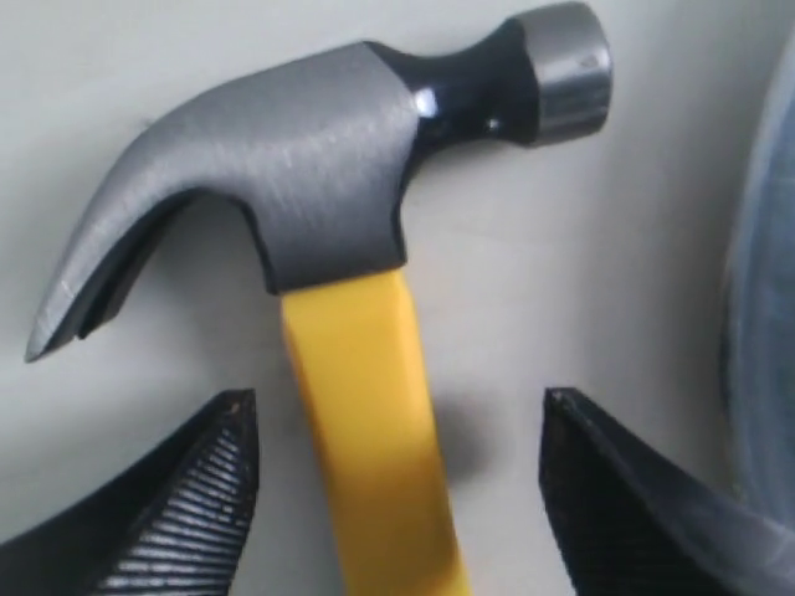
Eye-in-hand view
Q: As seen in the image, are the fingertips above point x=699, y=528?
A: Yes
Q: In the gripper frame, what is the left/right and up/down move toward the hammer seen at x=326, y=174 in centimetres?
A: Left by 1.3 cm, up by 5.2 cm
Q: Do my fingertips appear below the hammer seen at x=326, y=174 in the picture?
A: Yes
